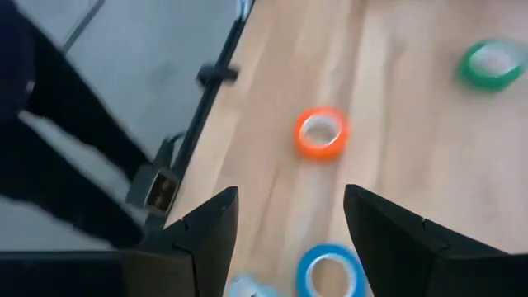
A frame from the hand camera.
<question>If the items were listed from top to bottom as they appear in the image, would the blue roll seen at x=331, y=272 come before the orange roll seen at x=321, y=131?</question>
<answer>No.</answer>
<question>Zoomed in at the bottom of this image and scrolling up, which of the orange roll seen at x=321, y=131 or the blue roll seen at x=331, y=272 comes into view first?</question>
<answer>The blue roll.</answer>
